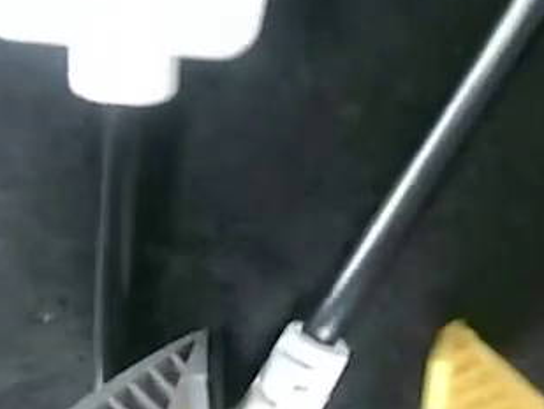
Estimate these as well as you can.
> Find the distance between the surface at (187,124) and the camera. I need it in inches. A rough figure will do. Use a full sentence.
As far as I can tell, the surface at (187,124) is 4 in from the camera.
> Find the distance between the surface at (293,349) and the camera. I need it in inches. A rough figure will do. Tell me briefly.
The surface at (293,349) is at a depth of 5 in.
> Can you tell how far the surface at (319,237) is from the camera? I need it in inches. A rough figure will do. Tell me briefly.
The surface at (319,237) sits 4 in from the camera.
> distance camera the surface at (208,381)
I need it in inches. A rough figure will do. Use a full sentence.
In camera coordinates, the surface at (208,381) has a depth of 5 in.
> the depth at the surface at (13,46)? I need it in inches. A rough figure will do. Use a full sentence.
Seen from the camera, the surface at (13,46) lies at a depth of 4 in.
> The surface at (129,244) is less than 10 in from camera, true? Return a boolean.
true
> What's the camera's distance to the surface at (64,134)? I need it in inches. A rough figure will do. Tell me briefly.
The depth of the surface at (64,134) is 4 in.
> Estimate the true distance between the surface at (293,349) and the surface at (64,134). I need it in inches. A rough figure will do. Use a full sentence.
The segment joining the surface at (293,349) and the surface at (64,134) has a length of 2 in.
